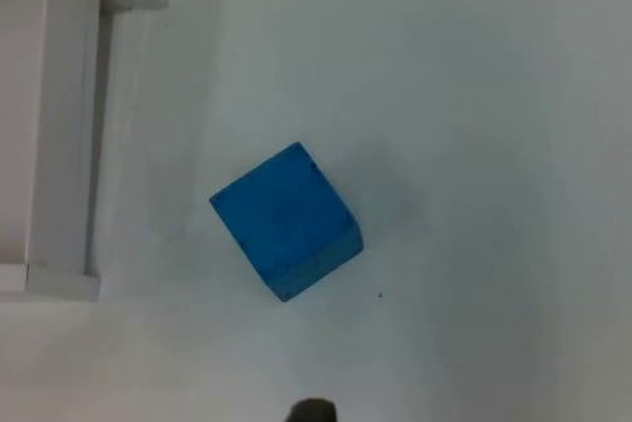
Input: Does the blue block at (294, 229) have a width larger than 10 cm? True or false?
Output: false
